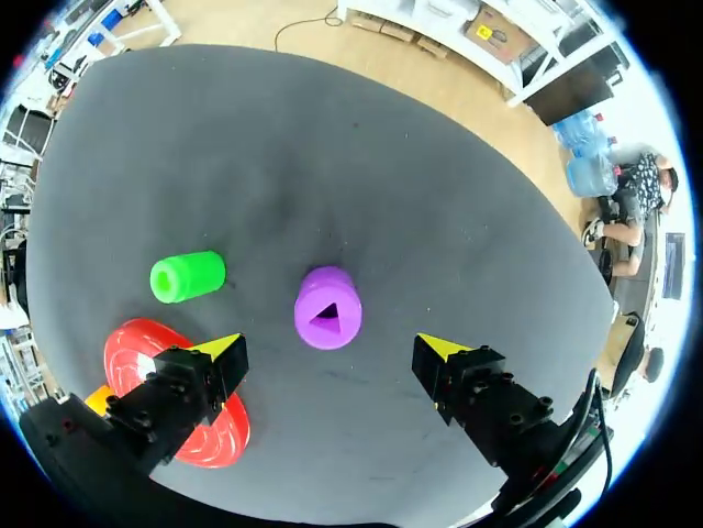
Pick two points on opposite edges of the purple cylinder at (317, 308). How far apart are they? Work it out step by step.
Actual size ≈ 3.0 cm
Opposite edges: (294, 308), (361, 308)
Size in the image = 361 - 294 = 67 px
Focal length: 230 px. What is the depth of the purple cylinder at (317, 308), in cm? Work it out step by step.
Depth = focal length · actual size / size in the image = 230 · 3.0 / 67 = 10.3 cm
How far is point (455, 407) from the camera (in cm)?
6.1
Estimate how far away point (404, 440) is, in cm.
16.2
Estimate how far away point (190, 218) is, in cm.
14.7
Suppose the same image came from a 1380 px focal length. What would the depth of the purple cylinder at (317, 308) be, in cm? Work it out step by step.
Depth = focal length · actual size / size in the image = 1380 · 3.0 / 67 = 61.8 cm
